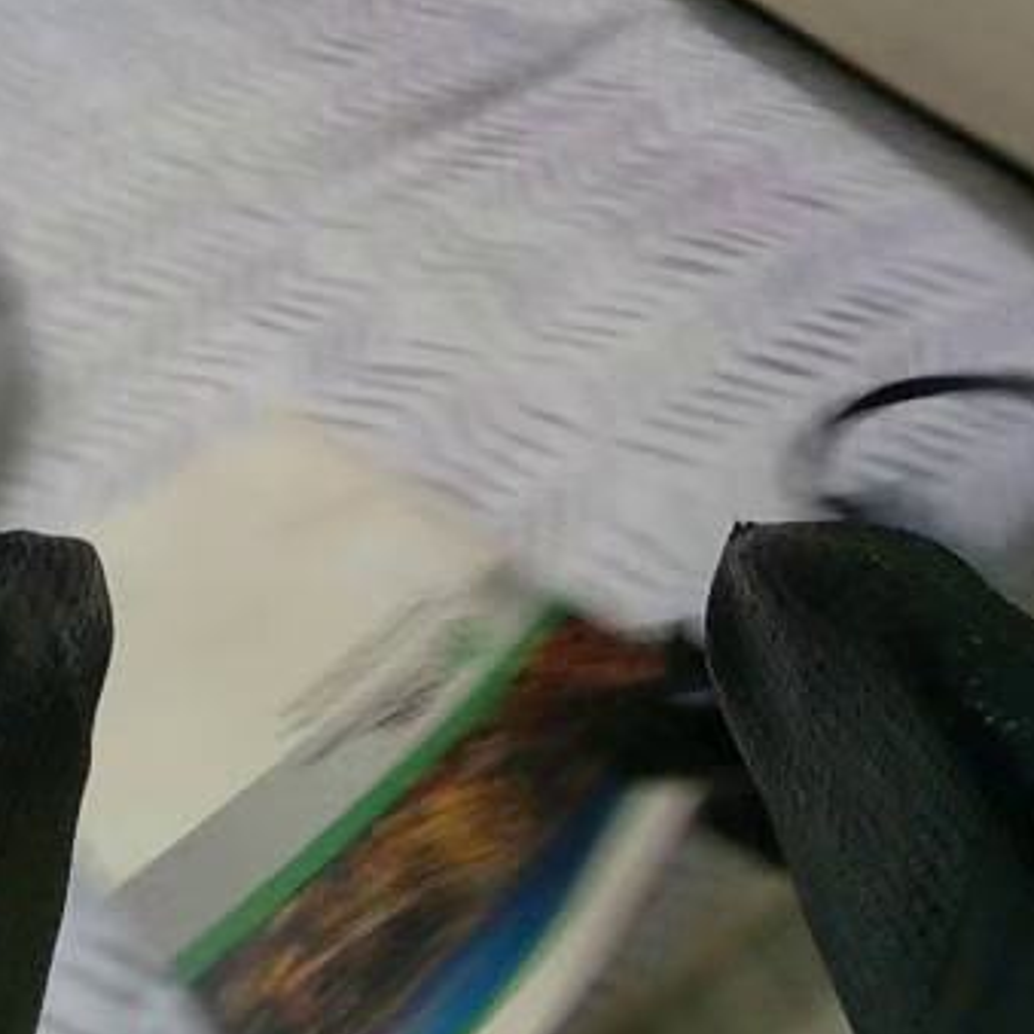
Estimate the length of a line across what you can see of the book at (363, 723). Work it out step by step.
True size ≈ 21.2 cm
Edge pixels: (193, 991), (481, 539)
Apparent size = √((481 - 193)² + (991 - 539)²) = 536 px
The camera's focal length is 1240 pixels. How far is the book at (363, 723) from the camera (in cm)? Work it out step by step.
Distance from the camera = focal length · true size / apparent size = 1240 · 21.2 / 536 = 49.0 cm
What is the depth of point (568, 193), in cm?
64.7
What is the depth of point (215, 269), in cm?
63.7
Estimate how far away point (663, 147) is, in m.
0.662
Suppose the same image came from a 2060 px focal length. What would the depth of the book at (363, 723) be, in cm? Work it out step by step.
Distance from the camera = focal length · true size / apparent size = 2060 · 21.2 / 536 = 81.5 cm
